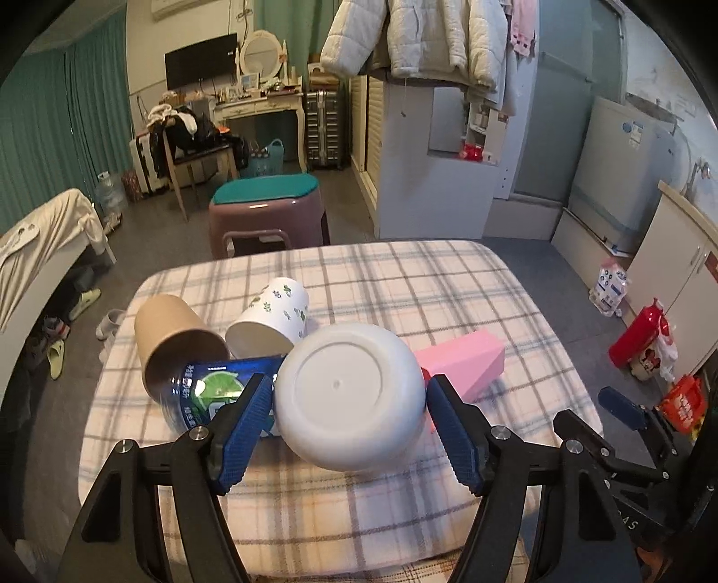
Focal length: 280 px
Input: Guess how far the surface at (210, 369) is from the lens. (in centimetres)
Output: 18.7cm
Input: Checking: how far is the surface at (539, 288) from my camera right now in centimetres?
Output: 114.0cm
Input: How far back from the lens is the surface at (262, 464) in centimetres?
Output: 19.7cm
Input: If you stretched a string from the surface at (393, 300) straight to the surface at (539, 288), how long would it be in centimetres?
Output: 121.3cm
Input: What's nearer the camera in this picture, the surface at (124, 201) or the surface at (434, 518)?
Output: the surface at (434, 518)
